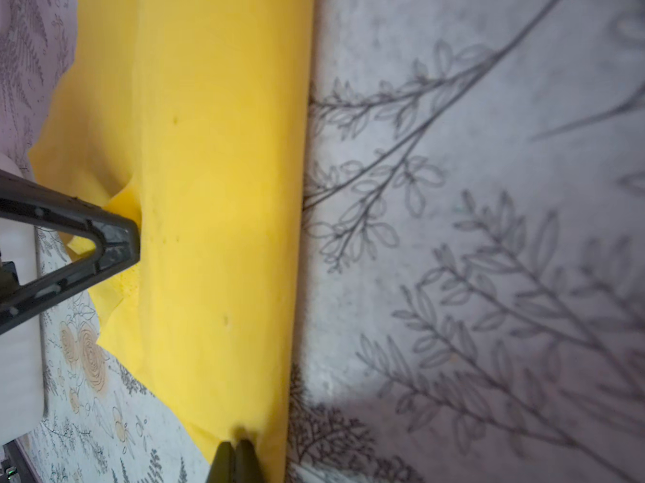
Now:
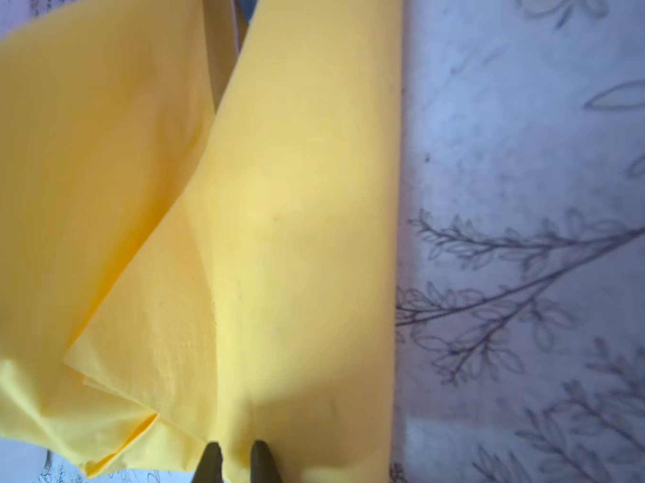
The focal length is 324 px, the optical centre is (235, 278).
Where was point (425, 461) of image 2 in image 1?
[317, 358]
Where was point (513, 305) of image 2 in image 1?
[388, 171]
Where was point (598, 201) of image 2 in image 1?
[464, 25]
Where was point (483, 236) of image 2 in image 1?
[360, 96]
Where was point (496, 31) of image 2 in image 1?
out of view
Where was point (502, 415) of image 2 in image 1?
[380, 297]
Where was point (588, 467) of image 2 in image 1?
[455, 340]
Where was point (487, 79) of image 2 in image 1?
out of view
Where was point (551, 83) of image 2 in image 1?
out of view
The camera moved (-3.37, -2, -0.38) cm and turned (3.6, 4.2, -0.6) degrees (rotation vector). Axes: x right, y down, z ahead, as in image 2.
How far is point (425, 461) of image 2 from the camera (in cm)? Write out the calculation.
Same point in image 1: (317, 358)
Lens distortion: small, but non-square pixels can throw off triangulation
Depth by eye ≈ 8.1 cm
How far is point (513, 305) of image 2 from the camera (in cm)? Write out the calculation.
Same point in image 1: (388, 171)
Lens distortion: small, but non-square pixels can throw off triangulation
Depth by eye ≈ 6.7 cm
